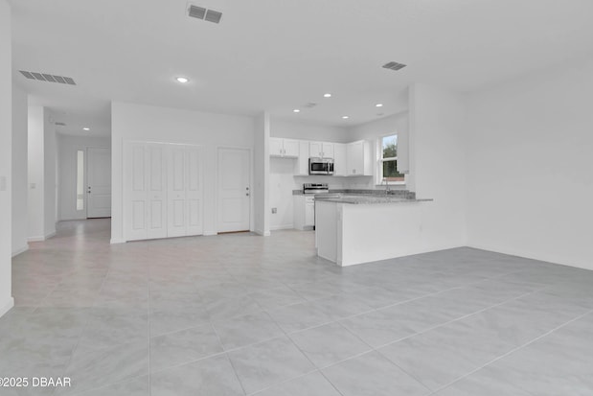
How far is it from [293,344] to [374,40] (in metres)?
3.17

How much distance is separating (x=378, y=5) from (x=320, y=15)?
54cm

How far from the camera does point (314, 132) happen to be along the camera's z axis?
25.5 ft

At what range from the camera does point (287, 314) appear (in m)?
2.42

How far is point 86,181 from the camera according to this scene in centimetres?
969

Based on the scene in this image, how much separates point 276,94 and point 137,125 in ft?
9.31

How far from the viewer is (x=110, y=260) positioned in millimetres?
4284

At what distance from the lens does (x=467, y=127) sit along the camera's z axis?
16.9 ft

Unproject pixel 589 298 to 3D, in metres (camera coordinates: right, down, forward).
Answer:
(2.72, 0.93, 2.73)

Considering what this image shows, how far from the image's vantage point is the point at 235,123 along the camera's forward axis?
6733mm

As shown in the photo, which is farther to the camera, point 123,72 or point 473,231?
point 473,231

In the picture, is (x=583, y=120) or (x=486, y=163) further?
(x=486, y=163)

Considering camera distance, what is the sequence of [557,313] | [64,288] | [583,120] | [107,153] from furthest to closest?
[107,153]
[583,120]
[64,288]
[557,313]

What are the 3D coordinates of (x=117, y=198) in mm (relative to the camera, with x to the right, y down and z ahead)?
(-3386, 17, 5670)

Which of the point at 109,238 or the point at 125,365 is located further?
the point at 109,238

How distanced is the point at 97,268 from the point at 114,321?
6.24 feet

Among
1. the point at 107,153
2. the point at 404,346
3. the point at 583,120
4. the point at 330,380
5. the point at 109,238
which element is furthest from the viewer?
the point at 107,153

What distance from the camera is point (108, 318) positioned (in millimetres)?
2350

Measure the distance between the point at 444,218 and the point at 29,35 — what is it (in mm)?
6002

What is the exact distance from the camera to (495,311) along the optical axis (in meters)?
2.44

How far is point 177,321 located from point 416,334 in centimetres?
176

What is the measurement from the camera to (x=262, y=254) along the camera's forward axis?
4606 millimetres

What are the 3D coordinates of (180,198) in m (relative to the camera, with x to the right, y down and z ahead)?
(-2.43, 0.02, 6.28)
